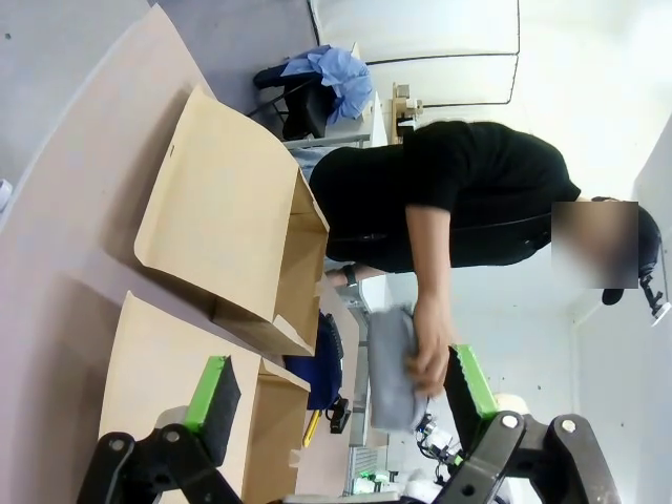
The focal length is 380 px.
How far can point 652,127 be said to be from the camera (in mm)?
2632

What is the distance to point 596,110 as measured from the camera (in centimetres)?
280.0

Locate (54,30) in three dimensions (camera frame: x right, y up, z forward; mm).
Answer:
(-239, 192, 214)

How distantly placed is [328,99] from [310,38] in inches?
55.95

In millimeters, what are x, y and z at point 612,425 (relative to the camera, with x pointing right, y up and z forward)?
(2678, -1628, 2728)

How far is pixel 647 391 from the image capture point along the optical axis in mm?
2384

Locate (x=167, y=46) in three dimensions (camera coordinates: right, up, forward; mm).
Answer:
(-195, 243, 362)

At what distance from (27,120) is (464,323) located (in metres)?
4.539

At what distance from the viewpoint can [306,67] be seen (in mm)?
2076

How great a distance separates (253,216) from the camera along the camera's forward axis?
441mm

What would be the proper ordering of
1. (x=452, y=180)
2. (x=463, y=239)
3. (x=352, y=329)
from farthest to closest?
(x=352, y=329) > (x=463, y=239) > (x=452, y=180)

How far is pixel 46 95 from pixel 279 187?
1.040 feet

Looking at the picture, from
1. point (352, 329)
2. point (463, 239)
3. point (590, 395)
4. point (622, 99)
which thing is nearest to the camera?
point (463, 239)

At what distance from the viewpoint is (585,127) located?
2976 millimetres

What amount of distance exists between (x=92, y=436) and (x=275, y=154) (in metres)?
0.398

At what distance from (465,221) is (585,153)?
340.8cm

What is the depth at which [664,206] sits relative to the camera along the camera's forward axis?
2537 mm

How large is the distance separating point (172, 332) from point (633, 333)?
396.3 centimetres

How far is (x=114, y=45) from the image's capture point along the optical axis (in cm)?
28.6

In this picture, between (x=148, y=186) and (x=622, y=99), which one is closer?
(x=148, y=186)

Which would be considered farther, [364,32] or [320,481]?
[364,32]

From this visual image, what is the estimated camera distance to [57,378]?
9.27 inches

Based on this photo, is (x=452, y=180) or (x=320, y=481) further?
(x=320, y=481)
